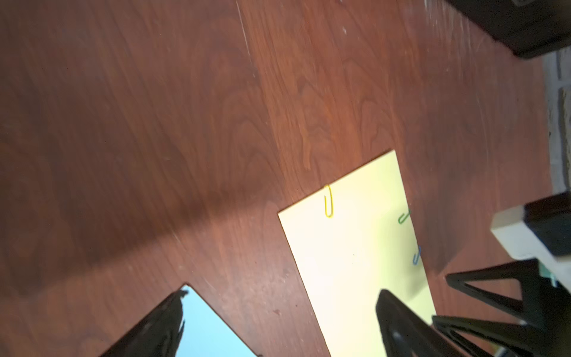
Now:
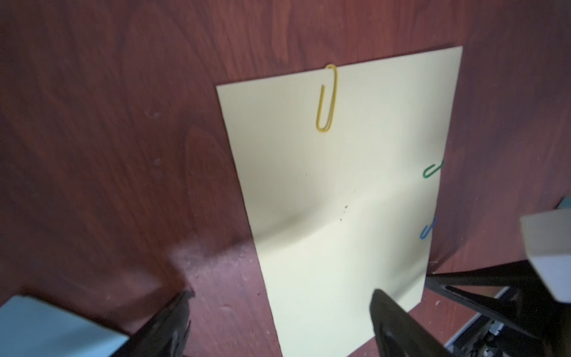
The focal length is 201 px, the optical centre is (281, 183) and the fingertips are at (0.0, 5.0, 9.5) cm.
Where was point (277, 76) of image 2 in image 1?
[302, 199]
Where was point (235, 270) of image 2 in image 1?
[284, 285]
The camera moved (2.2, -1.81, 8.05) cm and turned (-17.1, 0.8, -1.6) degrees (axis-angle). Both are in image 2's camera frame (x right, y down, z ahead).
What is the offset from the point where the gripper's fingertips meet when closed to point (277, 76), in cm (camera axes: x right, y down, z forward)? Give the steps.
Match in image 1: (302, 199)
Lens distortion: small, but non-square pixels can throw off triangulation
Estimated depth ≈ 8.6 cm
Right of the camera ≈ -0.2 cm
Down from the camera ≈ -4.3 cm
Offset = (right, down, depth) - fingertips = (-0.2, -4.3, 8.6) - (0.0, 5.0, 9.5) = (-0.2, -9.3, -0.9) cm
Is that point where the fingertips would close? no
